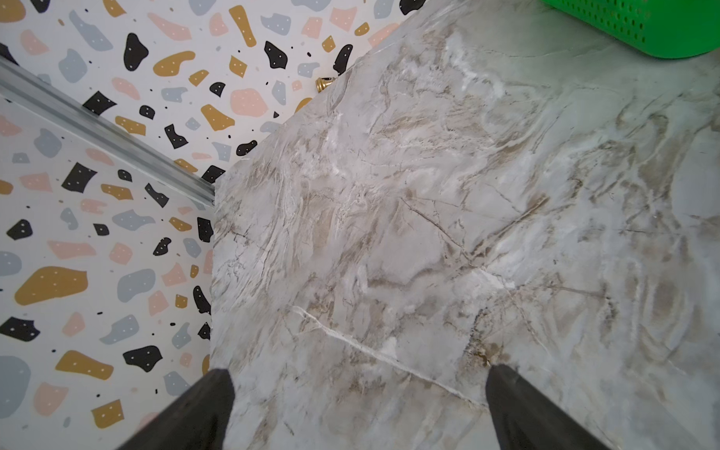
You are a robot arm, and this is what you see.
* **the point at (158,385) distance from viewpoint:** 32.5 cm
* **the point at (88,423) depth (from camera):** 25.9 cm
* **the point at (63,82) depth estimate:** 36.2 cm
* **distance camera to the point at (613,341):** 17.1 cm
* **lens-to-point at (93,128) distance:** 39.3 cm
